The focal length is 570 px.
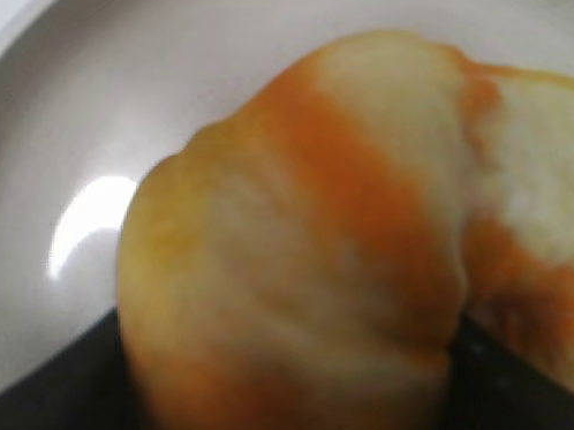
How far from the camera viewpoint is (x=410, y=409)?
8.9cm

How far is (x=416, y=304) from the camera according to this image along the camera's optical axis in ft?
0.303

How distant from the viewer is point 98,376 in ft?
0.279

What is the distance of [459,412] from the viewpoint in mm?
94

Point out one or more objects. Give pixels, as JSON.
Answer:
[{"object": "croissant", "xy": [340, 265]}]

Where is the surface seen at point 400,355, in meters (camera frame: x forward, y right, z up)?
(0.089, 0.017, -0.021)

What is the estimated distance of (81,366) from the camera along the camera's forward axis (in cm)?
8.6

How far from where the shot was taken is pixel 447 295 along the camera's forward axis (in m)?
0.096

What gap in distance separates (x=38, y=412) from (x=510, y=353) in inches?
2.74

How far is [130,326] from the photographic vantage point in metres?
0.095

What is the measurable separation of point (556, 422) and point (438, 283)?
0.027 meters

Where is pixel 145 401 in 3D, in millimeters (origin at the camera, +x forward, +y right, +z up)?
(91, -22, -29)

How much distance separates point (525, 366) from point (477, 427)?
0.038 feet

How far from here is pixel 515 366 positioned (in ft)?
0.292
